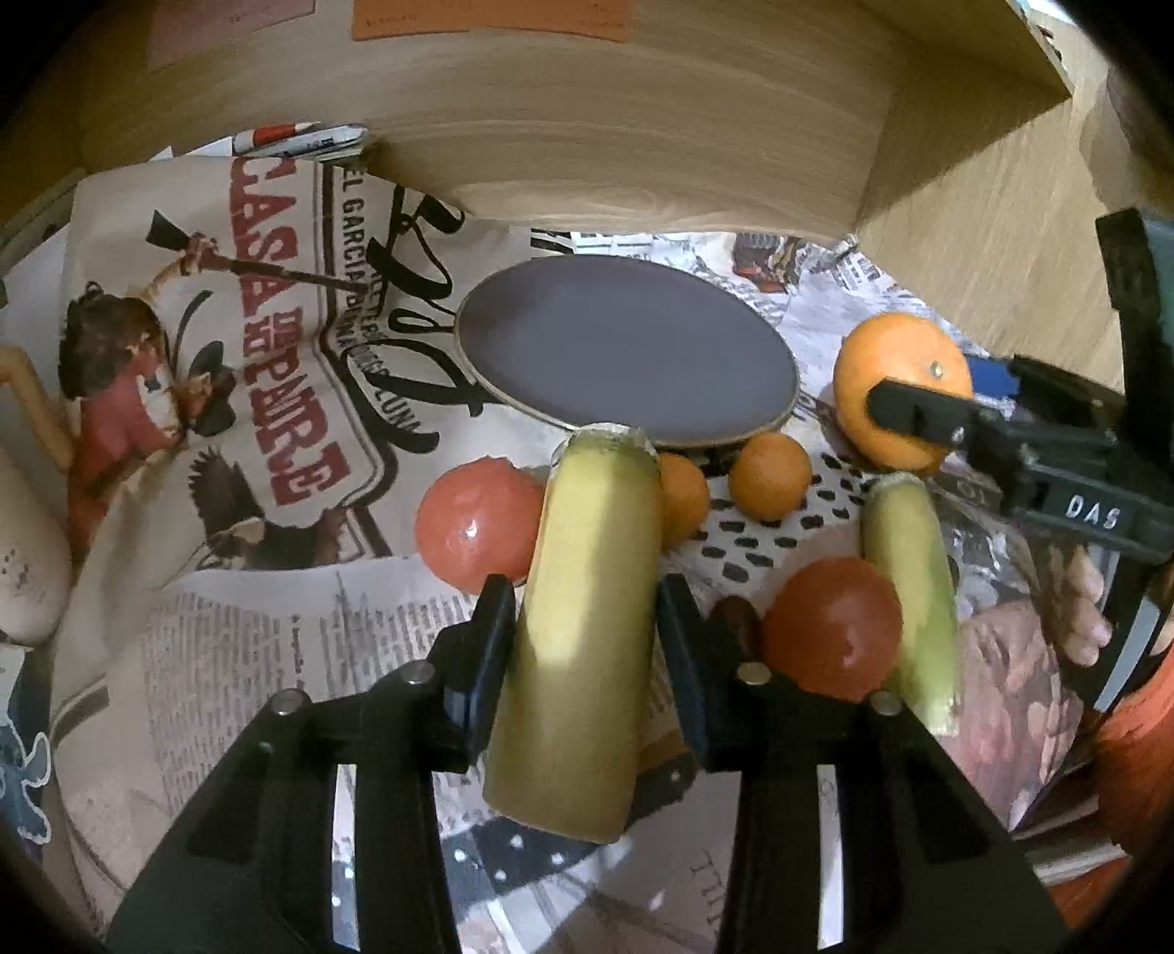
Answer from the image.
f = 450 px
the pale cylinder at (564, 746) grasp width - 3.2 cm
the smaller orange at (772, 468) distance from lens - 16.6 cm
